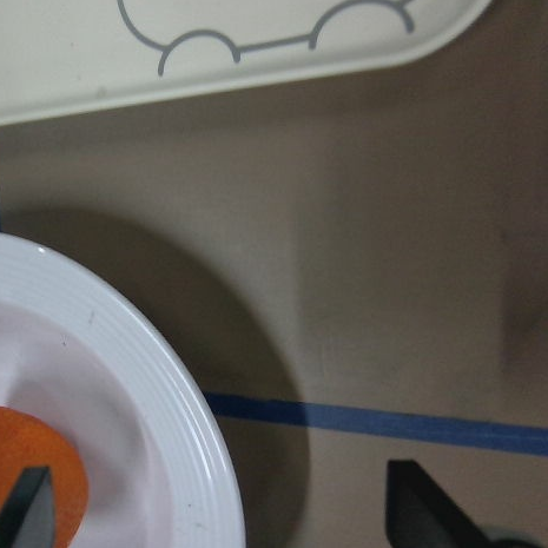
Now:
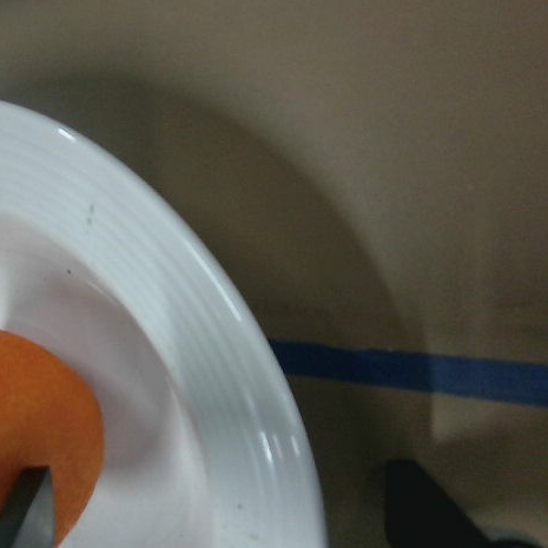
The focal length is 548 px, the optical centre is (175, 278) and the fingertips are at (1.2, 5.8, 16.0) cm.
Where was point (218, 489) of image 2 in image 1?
[175, 495]
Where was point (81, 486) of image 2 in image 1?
[72, 520]
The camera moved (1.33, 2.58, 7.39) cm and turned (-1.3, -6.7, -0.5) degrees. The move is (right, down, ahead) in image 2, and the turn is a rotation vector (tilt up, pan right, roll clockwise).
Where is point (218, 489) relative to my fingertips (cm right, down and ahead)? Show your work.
Same point in image 1: (175, 495)
Lens distortion: small
Without the rotation = (175, 495) rotated by (1.3, 6.7, 0.5) degrees = (237, 482)
Parallax in x = 237 - 218 = 19 px
Pixels from centre = 237 - 175 = 62 px
Depth = (focal length × move right - pixels from centre × move ahead) / parallax = (548 × 1.33 - 62 × 7.39) / 19 = (728.84 - 458.18) / 19 = 270.66 / 19 = 14.2 cm
Right of the camera = (x - centre x) × depth / focal length = (218 - 175) × 14.2 / 548 = 1.1 cm
Down from the camera = (y - centre y) × depth / focal length = (489 - 278) × 14.2 / 548 = 5.5 cm
Offset = (right, down, depth) - fingertips = (1.1, 5.5, 14.2) - (1.2, 5.8, 16.0) = (-0.1, -0.3, -1.8) cm
If I closed now, would that point be between the fingertips? yes
